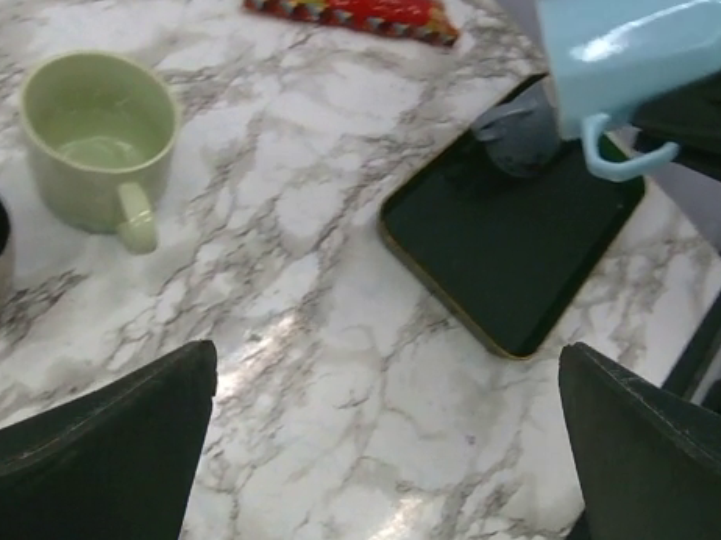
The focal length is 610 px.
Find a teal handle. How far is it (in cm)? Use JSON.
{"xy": [637, 166], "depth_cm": 31.7}
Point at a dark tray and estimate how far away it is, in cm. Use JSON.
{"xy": [503, 247], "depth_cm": 56.9}
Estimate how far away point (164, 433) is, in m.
0.12
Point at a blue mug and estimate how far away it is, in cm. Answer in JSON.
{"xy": [628, 38], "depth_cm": 29.7}
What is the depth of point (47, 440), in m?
0.09
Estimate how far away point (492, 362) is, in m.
0.52
